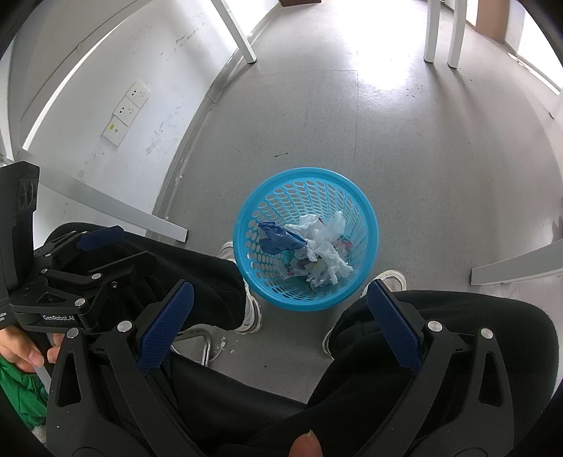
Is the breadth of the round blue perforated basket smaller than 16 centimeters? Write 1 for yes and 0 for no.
0

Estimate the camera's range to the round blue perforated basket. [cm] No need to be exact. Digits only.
48

